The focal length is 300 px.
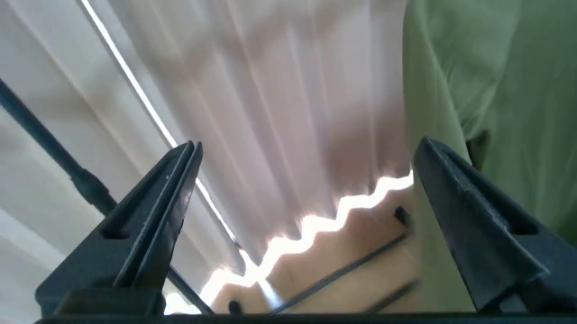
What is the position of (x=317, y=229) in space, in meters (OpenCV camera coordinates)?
(0.136, 0.275, 1.218)

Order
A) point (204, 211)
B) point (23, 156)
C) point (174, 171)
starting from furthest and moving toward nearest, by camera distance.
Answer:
point (204, 211), point (23, 156), point (174, 171)

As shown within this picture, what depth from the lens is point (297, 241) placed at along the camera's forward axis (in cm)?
119.7

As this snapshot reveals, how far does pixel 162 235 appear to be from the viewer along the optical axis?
0.343 feet

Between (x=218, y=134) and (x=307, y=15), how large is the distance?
380 millimetres

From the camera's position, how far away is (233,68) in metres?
0.69

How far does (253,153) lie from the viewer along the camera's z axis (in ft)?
2.79

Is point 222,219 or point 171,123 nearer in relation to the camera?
point 171,123

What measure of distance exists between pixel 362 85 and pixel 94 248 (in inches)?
35.40

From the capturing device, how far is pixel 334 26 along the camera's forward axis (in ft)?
2.49

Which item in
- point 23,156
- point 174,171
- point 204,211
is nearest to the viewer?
point 174,171

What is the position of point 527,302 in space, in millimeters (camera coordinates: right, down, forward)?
(73, 42, 86)

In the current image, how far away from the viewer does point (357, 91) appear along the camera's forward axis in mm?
903

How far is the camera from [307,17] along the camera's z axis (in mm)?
716

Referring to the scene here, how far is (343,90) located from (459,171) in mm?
790

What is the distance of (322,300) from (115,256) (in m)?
1.05

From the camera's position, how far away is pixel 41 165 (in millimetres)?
633

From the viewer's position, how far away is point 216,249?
1.05m

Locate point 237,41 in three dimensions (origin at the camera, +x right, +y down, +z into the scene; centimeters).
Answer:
(-11.0, -28.3, 68.2)

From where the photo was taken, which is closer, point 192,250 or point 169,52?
point 169,52

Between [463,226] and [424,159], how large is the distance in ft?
0.16

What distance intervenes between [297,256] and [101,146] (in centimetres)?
79.1

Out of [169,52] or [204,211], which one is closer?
[169,52]
